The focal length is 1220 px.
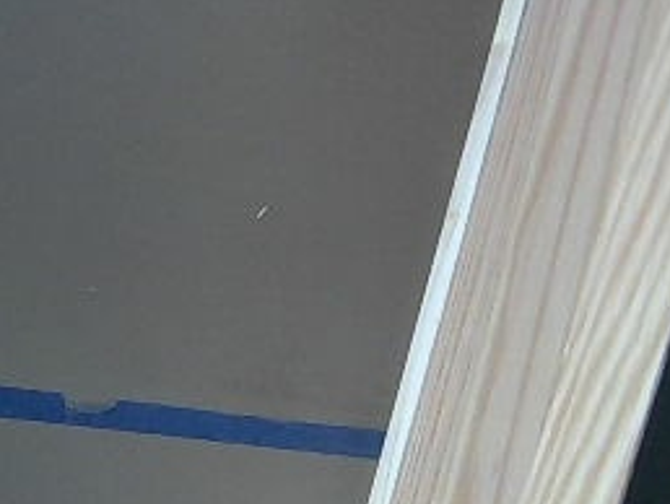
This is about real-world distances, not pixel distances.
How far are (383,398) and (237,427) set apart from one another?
4.9cm

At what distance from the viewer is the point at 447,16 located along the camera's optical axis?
0.390 metres

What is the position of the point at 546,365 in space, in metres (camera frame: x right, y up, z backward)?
(0.054, -0.029, -0.315)

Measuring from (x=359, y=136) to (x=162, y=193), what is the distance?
6.5 cm

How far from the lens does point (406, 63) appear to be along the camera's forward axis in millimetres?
388

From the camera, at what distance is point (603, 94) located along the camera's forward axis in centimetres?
32.0

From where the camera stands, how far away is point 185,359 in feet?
1.242

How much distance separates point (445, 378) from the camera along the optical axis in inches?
14.62

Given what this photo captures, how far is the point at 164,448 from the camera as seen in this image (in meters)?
0.380

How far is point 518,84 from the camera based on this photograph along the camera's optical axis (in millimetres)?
371

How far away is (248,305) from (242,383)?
0.025 meters

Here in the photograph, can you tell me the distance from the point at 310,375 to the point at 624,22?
0.480ft

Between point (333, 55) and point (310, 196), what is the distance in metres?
0.044

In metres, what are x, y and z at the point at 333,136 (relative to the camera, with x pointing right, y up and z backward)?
(-0.001, 0.036, -0.383)

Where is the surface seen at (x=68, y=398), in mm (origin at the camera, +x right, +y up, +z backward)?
(-82, -45, -369)

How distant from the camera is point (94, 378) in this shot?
371 mm

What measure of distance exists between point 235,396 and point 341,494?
5.0cm

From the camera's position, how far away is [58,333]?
14.41 inches
